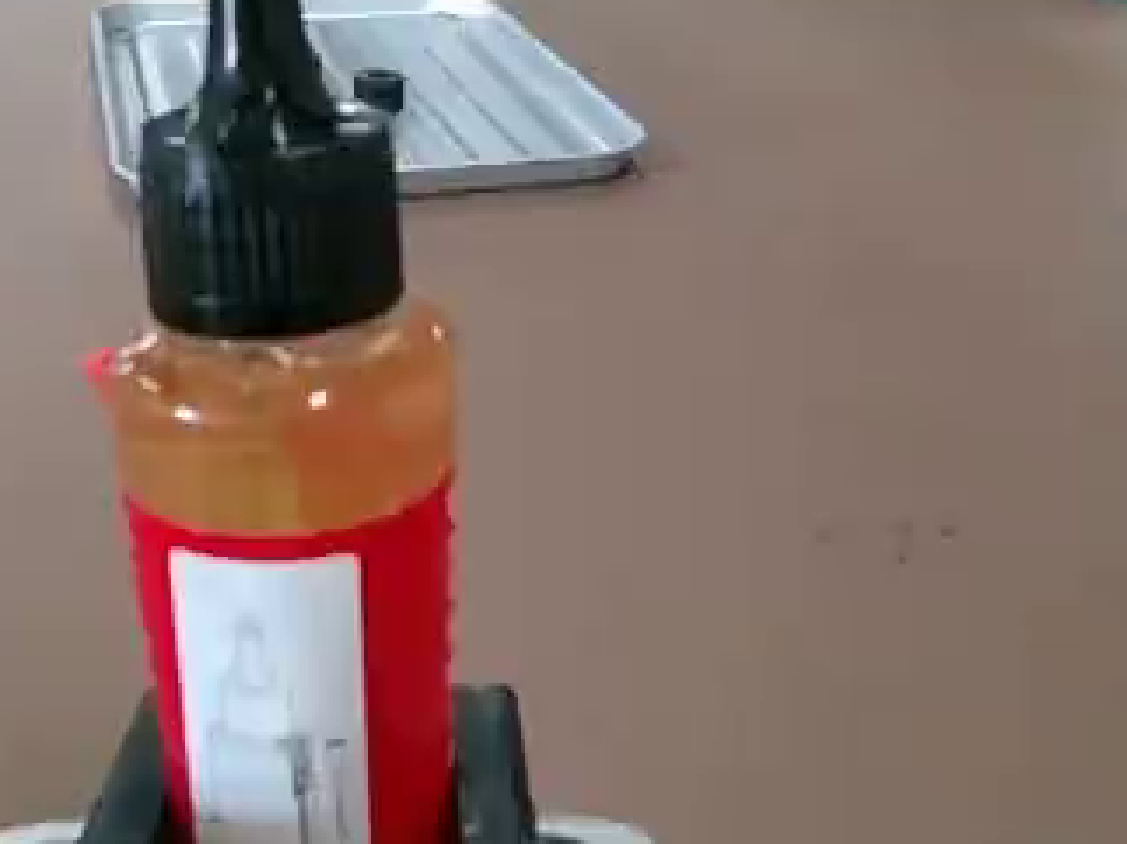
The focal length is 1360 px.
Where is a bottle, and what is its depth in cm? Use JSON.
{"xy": [281, 404], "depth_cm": 10.8}
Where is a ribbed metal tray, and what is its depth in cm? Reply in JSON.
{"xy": [498, 113], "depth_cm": 55.8}
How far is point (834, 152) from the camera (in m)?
0.54
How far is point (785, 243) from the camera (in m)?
0.46
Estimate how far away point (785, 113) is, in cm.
57.9
